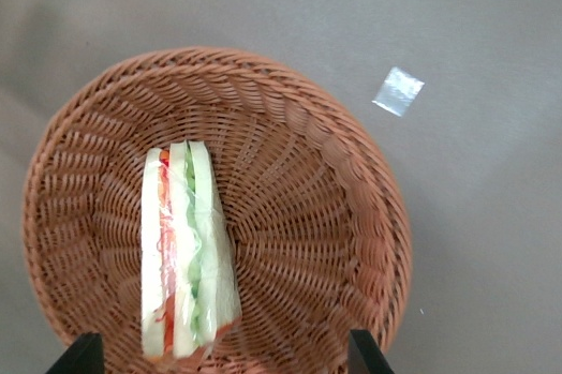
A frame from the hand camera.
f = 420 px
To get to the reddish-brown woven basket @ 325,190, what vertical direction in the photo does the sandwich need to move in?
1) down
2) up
2)

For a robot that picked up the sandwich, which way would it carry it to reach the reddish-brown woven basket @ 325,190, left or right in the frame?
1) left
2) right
2)

